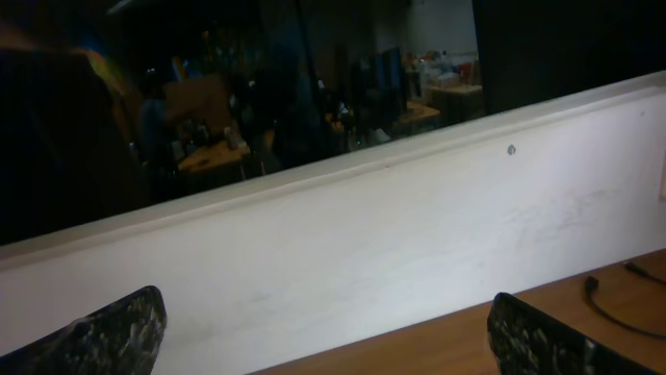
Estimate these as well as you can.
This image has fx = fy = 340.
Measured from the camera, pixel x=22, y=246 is 56.9 centimeters away.
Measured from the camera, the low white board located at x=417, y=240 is 66.0 centimeters away.
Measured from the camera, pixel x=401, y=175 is 61.1 centimeters away.
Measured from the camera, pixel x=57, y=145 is 66.0 centimeters away.
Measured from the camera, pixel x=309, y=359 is 70.1 centimeters away.
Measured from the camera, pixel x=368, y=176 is 60.1 centimeters away.
